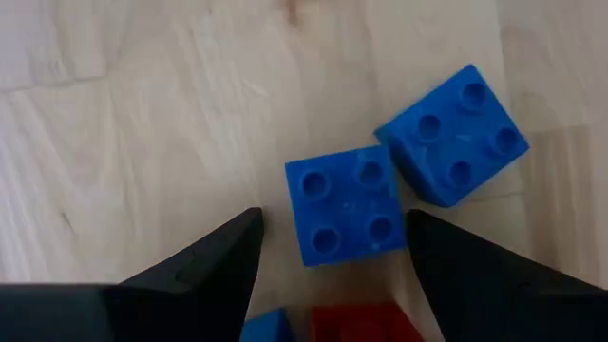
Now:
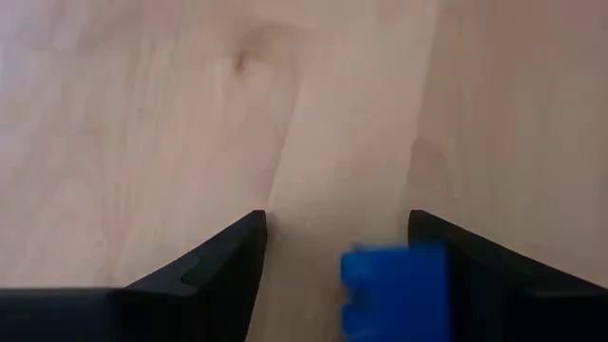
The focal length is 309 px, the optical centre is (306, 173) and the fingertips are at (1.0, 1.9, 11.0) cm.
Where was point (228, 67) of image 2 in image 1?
[282, 20]
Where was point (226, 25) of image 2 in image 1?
out of view
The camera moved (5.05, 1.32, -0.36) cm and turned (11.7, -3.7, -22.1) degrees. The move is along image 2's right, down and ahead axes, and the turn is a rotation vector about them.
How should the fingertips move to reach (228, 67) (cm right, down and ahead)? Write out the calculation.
Same point in image 1: (282, 20)
Lens distortion: small
With the camera's turn undone = (282, 20) rotated by (-11.7, 3.7, 22.1) degrees = (346, 96)
Parallax in x = 346 - 228 = 118 px
Pixels from centre = 346 - 306 = 40 px
Depth = (focal length · move right - pixels from centre · move ahead) / parallax = (309 · 5.05 - 40 · (-0.36)) / 118 = (1560.45 - (-14.4)) / 118 = 1574.85 / 118 = 13.3 cm
Right of the camera = (x - centre x) · depth / focal length = (228 - 306) · 13.3 / 309 = -3.4 cm
Down from the camera = (y - centre y) · depth / focal length = (67 - 173) · 13.3 / 309 = -4.6 cm
Offset = (right, down, depth) - fingertips = (-3.4, -4.6, 13.3) - (1.0, 1.9, 11.0) = (-4.4, -6.5, 2.3) cm
Between the fingers? no
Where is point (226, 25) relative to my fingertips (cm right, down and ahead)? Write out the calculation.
Same point in image 1: out of view, so can't triangulate
Estimated depth ≈ 13.8 cm
Right of the camera = (x - centre x) · depth / focal length = (226 - 306) · 13.8 / 309 = -3.6 cm
Down from the camera = (y - centre y) · depth / focal length = (25 - 173) · 13.8 / 309 = -6.6 cm
Offset = (right, down, depth) - fingertips = (-3.6, -6.6, 13.8) - (1.0, 1.9, 11.0) = (-4.6, -8.5, 2.8) cm
Between the fingers? no
